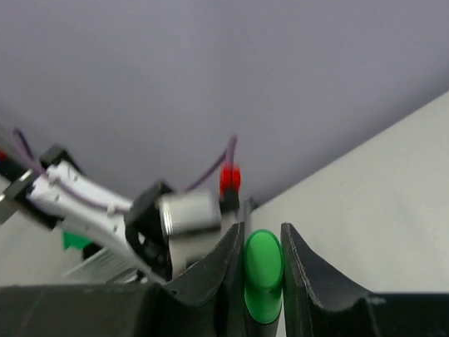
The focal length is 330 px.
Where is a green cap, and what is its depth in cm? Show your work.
Location: (263, 255)
Opposite edges: (263, 230), (263, 323)
Apparent size = 323 - 230 = 93 px
Actual size: about 3.8 cm
Depth = focal length * actual size / apparent size = 330 * 3.8 / 93 = 13.5 cm
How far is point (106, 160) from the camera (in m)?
0.74
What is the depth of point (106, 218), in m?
0.40
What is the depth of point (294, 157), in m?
0.77
